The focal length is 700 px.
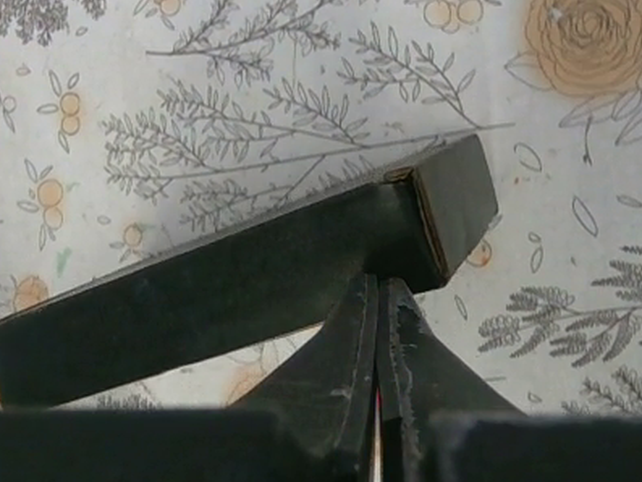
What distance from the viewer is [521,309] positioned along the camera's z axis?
214 mm

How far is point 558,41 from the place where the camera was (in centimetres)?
20.3

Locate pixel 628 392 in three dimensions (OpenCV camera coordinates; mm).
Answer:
(92, 45, 203)

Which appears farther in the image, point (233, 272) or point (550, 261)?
point (550, 261)

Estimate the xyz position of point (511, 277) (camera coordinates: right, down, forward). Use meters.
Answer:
(0.060, 0.011, 0.214)

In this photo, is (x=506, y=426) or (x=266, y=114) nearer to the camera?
(x=506, y=426)

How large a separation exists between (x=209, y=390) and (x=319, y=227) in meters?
0.13

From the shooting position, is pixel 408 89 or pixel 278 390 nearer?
pixel 278 390

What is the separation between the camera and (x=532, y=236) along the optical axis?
21.1cm

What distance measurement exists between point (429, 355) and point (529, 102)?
132 mm

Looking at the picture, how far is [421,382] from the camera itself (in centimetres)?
8.9

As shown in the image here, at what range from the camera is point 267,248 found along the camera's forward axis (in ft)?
0.51

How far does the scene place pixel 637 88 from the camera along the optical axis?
19.4cm

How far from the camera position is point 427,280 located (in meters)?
0.14

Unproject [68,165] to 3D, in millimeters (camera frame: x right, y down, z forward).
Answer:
(-98, -30, 282)

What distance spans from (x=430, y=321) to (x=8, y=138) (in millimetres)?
188

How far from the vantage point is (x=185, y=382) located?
26.8 cm

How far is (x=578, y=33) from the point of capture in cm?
20.0

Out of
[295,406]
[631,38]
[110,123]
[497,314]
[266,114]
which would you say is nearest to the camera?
[295,406]

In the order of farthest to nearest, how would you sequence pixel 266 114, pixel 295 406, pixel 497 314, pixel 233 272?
pixel 266 114 > pixel 497 314 > pixel 233 272 > pixel 295 406

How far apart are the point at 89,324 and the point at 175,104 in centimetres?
11.0

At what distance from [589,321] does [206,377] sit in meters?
0.14

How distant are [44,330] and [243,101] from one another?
0.11 m
